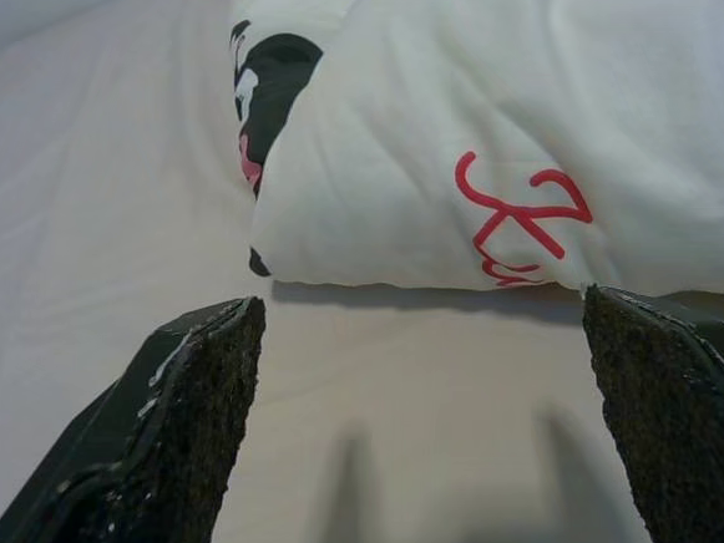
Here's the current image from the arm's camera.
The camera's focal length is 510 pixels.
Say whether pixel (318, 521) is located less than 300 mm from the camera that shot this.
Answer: Yes
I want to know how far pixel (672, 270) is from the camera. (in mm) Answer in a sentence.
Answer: The depth is 147 mm.
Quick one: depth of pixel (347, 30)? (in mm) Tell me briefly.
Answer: Roughly 215 mm.
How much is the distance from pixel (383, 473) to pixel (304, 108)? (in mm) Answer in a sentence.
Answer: I get 153 mm.
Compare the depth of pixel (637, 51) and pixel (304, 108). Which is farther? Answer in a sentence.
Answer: The farther one is pixel (304, 108).
